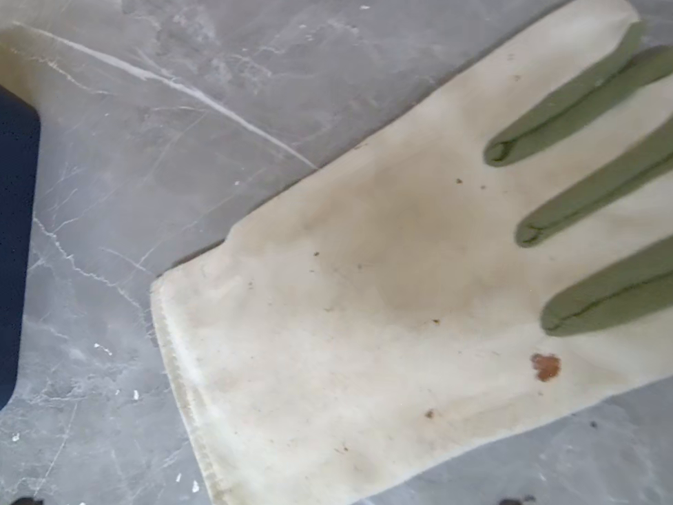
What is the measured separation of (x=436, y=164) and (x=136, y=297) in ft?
0.542

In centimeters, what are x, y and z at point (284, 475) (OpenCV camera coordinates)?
(-2.4, 9.4, 20.7)

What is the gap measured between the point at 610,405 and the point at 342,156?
0.480 feet

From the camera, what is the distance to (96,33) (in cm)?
28.0

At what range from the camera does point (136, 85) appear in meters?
0.268

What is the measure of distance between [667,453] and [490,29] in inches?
7.27

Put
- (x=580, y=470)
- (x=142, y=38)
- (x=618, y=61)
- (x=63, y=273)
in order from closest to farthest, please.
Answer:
(x=580, y=470)
(x=618, y=61)
(x=63, y=273)
(x=142, y=38)

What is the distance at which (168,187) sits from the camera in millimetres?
251

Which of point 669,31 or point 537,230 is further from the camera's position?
point 669,31

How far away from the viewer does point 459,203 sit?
8.65 inches

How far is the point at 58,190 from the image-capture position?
25.9 cm

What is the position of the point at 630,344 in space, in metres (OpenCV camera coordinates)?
(0.108, 0.033, 0.199)

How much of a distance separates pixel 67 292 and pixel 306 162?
0.153 meters

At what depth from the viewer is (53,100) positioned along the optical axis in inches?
10.80

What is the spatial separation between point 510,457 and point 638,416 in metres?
0.049

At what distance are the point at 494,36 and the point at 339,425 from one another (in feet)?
0.614

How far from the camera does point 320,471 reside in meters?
0.206

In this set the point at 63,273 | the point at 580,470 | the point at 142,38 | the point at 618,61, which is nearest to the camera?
the point at 580,470

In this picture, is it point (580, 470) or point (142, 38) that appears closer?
point (580, 470)

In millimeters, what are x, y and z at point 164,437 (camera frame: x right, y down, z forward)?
(-87, 88, 222)

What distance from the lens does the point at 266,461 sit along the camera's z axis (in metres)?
0.209

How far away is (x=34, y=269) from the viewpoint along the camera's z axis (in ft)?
0.821

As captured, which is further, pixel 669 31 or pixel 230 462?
pixel 669 31
